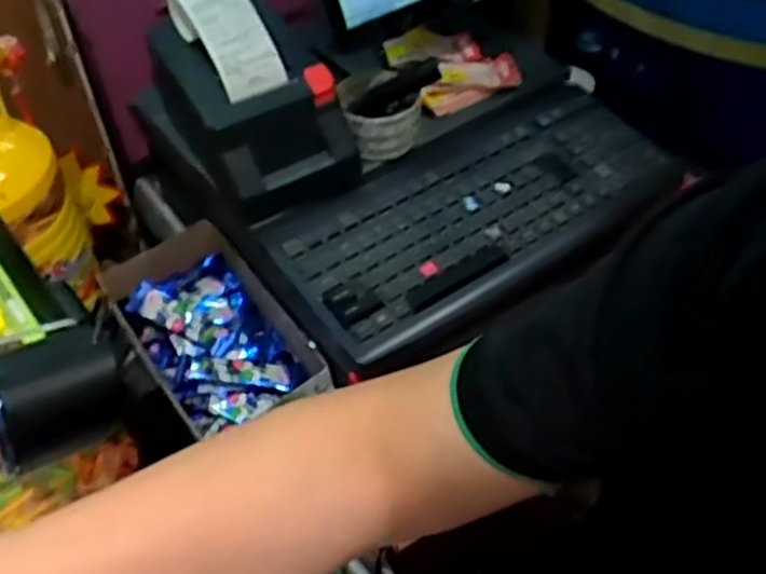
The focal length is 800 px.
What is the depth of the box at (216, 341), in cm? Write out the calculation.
Endpoints: (160, 243), (266, 411)
Physical size ≈ 18.7 cm
Apparent size = √((266 - 160)² + (411 - 243)²) = 199 px
Distance = focal length · physical size / apparent size = 800 · 18.7 / 199 = 75.2 cm
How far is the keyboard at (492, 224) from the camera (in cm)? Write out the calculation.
Endpoints: (309, 307), (650, 141)
Physical size ≈ 35.6 cm
Apparent size = √((650 - 309)² + (307 - 141)²) = 379 px
Distance = focal length · physical size / apparent size = 800 · 35.6 / 379 = 75.1 cm
